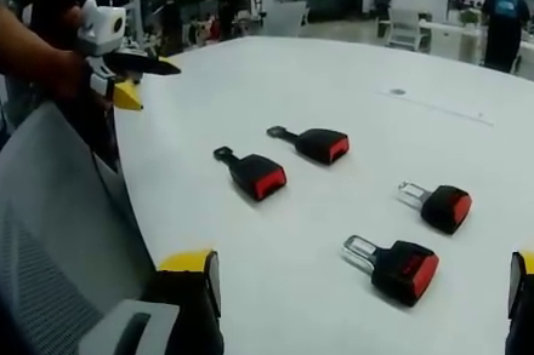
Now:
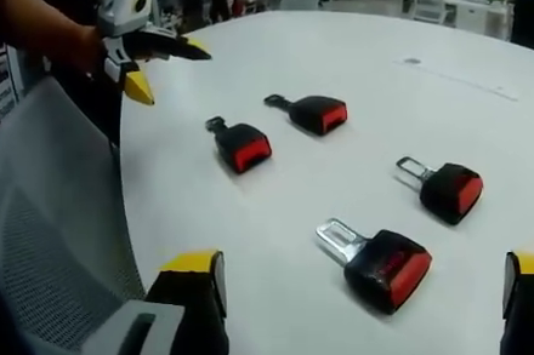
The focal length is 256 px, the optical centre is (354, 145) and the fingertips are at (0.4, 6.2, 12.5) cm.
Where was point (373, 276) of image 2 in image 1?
[396, 276]
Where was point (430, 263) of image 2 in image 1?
[437, 264]
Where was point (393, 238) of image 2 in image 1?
[407, 246]
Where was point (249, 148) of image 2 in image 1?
[267, 178]
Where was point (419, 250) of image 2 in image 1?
[429, 254]
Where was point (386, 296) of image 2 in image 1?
[410, 290]
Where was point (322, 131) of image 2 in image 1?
[328, 161]
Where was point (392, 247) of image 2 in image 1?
[408, 253]
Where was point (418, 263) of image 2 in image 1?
[430, 264]
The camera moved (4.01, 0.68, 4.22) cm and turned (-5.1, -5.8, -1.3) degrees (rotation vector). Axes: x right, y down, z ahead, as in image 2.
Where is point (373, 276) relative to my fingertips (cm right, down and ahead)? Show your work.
In image 1: (396, 276)
Lens distortion: too large to triangulate
Depth ≈ 14.7 cm
Right of the camera ≈ 1.2 cm
Down from the camera ≈ 8.3 cm
Offset = (right, down, depth) - fingertips = (1.2, 8.3, 14.7) - (0.4, 6.2, 12.5) = (0.8, 2.1, 2.2) cm
Between the fingers? no
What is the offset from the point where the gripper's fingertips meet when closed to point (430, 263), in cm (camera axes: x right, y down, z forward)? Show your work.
In image 1: (437, 264)
Lens distortion: too large to triangulate
Depth ≈ 16.4 cm
Right of the camera ≈ 5.4 cm
Down from the camera ≈ 8.5 cm
Offset = (right, down, depth) - fingertips = (5.4, 8.5, 16.4) - (0.4, 6.2, 12.5) = (5.0, 2.3, 3.9) cm
Between the fingers? no
